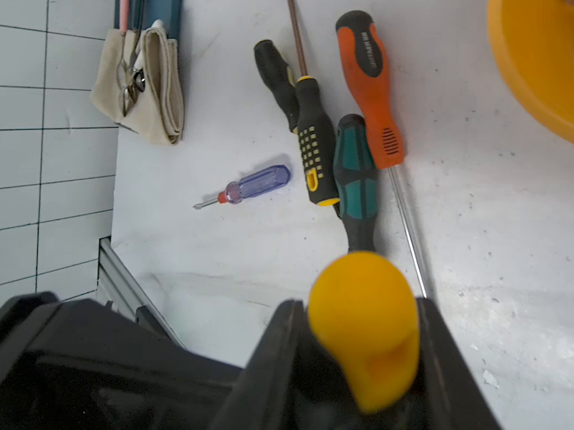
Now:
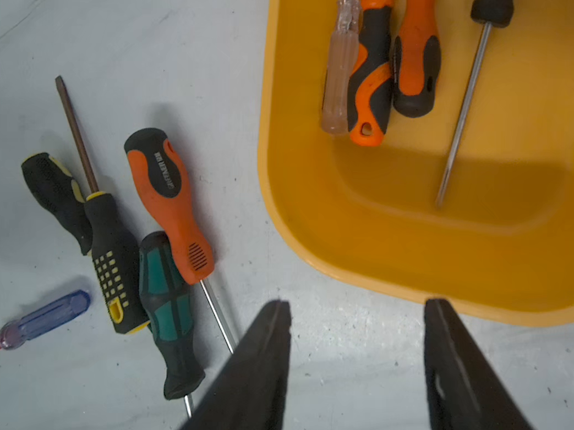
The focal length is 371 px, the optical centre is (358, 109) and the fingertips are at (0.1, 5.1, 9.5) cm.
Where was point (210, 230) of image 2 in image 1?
[402, 123]
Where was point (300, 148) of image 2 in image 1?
[534, 19]
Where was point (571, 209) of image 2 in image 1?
out of view
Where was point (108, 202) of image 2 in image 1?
[313, 85]
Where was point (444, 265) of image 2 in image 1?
out of view
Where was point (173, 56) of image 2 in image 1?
out of view
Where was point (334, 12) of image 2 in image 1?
out of view
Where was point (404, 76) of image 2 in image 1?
out of view
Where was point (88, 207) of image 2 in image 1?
[298, 88]
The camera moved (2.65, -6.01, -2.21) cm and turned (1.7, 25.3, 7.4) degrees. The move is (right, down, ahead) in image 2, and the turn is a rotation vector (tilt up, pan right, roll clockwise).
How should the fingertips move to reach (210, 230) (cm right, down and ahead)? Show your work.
Match in image 1: (402, 123)
Lens distortion: small, but non-square pixels can throw off triangulation
Depth by eye ≈ 25.9 cm
Right of the camera ≈ -10.3 cm
Down from the camera ≈ 7.9 cm
Offset = (right, down, depth) − fingertips = (-10.3, 7.9, 25.9) − (0.1, 5.1, 9.5) = (-10.4, 2.8, 16.4) cm
Between the fingers? no
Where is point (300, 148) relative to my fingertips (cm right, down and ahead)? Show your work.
Match in image 1: (534, 19)
Lens distortion: small
Without the rotation = (534, 19) rotated by (-1.7, -25.3, -7.4) degrees = (348, 29)
Parallax in y = 29 − 148 = -119 px
Pixels from centre = 29 − 109 = -80 px
Depth = (focal length × move down − pixels from centre × move ahead) ÷ parallax = (371 × (-6.01) − (-80) × (-2.21)) ÷ (-119) = (-2229.71 − 176.8) ÷ (-119) = -2406.51 ÷ (-119) = 20.2 cm
Right of the camera = (x − centre x) × depth ÷ focal length = (300 − 358) × 20.2 ÷ 371 = -3.2 cm
Down from the camera = (y − centre y) × depth ÷ focal length = (148 − 109) × 20.2 ÷ 371 = 2.1 cm
Offset = (right, down, depth) − fingertips = (-3.2, 2.1, 20.2) − (0.1, 5.1, 9.5) = (-3.3, -3.0, 10.7) cm
Between the fingers? no
